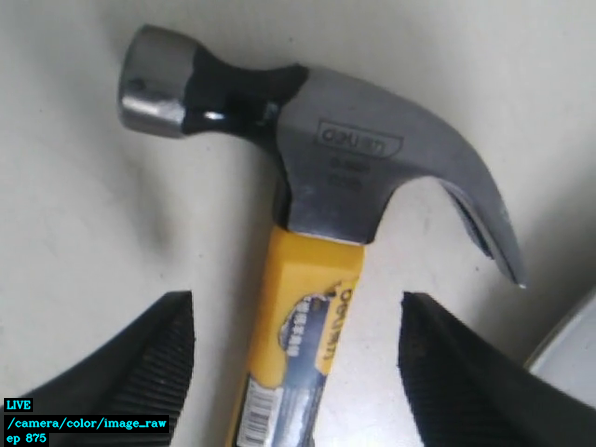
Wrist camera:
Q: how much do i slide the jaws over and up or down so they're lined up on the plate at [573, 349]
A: 3.6 inches right, 1.1 inches down.
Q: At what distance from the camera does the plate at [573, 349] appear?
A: Around 6.1 inches.
